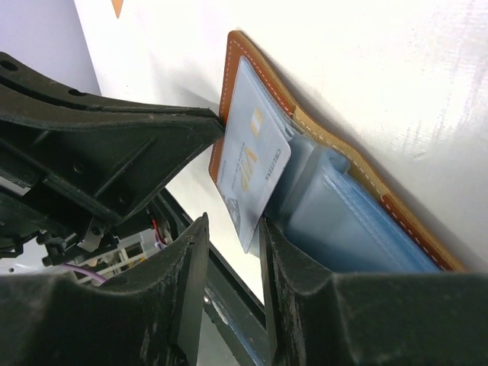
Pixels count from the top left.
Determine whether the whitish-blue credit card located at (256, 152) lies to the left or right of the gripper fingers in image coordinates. right
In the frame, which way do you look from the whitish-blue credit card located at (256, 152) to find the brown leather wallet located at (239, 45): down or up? up
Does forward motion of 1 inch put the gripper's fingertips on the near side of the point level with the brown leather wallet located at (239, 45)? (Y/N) Y
